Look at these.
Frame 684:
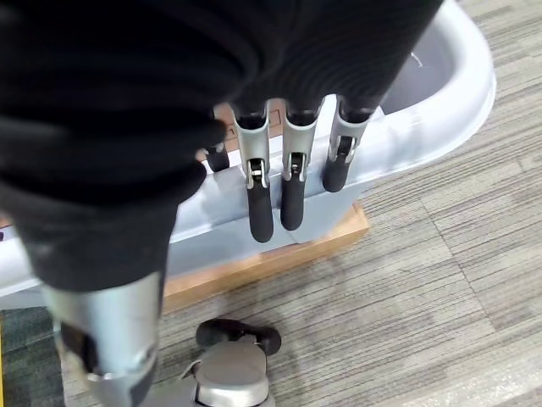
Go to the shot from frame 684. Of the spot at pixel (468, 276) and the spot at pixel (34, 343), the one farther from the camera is the spot at pixel (34, 343).
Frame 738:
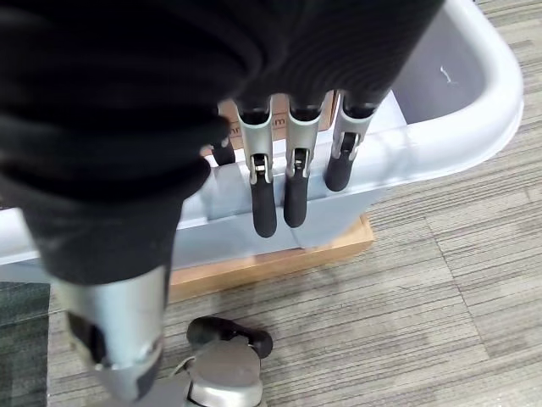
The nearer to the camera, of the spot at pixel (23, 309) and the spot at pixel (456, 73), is the spot at pixel (456, 73).
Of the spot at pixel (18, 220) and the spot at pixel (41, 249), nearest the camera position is the spot at pixel (41, 249).
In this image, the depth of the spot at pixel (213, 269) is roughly 0.43 metres.
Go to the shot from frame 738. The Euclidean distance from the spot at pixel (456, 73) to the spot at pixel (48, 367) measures 0.81 metres.
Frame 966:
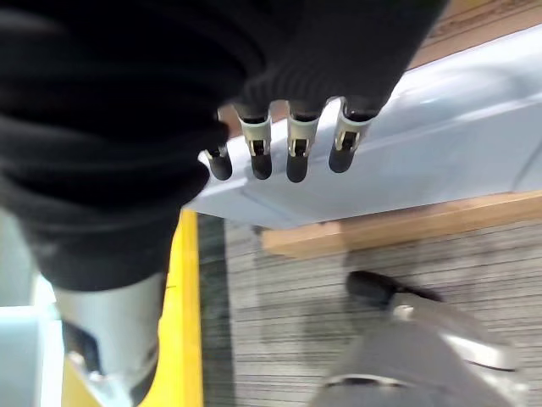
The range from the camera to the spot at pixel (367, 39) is 0.06 metres.
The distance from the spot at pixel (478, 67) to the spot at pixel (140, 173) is 0.19 metres.
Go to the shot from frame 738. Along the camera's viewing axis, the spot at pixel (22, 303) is 0.62 metres out.
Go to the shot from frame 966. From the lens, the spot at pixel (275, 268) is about 0.65 metres away.
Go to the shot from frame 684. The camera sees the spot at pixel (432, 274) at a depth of 0.54 metres.
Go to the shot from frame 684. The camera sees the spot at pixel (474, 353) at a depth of 0.49 metres.
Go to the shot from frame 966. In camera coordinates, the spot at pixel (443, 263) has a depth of 0.49 metres.
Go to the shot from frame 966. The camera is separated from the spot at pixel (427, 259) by 0.51 metres.
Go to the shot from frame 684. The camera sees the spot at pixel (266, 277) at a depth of 0.58 metres.
